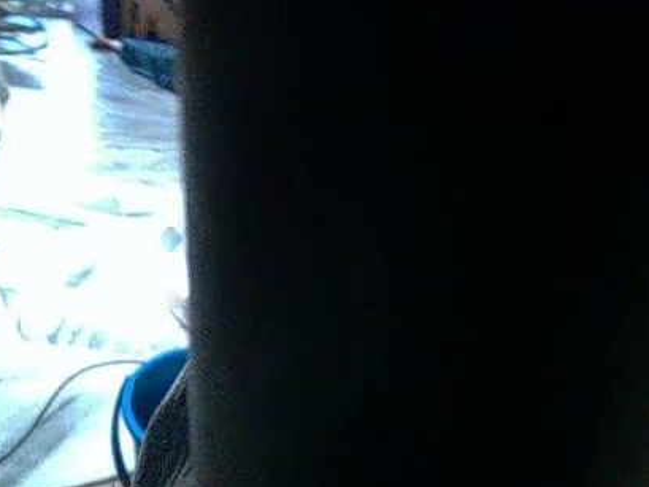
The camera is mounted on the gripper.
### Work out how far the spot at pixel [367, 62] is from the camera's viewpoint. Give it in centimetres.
Approximately 6.1 cm.

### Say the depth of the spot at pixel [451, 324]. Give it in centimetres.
6.7 cm from the camera.

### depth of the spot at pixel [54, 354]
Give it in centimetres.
It's roughly 131.5 cm from the lens.

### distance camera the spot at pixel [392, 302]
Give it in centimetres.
6.7 cm from the camera.

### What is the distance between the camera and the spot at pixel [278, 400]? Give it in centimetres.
7.4 cm.

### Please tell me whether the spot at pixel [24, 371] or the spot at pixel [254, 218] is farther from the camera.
The spot at pixel [24, 371] is the farther one.

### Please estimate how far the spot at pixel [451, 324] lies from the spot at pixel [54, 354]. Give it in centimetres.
I get 139.6 cm.

